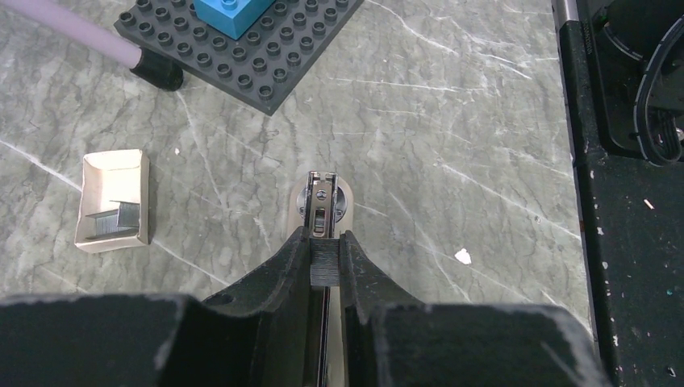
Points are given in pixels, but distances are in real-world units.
distance between the spot at (112, 153) and the spot at (323, 89):
0.132m
the spot at (37, 227) depth from viewpoint:
0.190m
viewer distance to the spot at (619, 61):
0.247m
measured depth of the spot at (424, 314):
0.033m
farther target (the spot at (106, 181), the spot at (323, 89)):
The spot at (323, 89)
distance the spot at (37, 227) to the spot at (424, 314):
0.236m
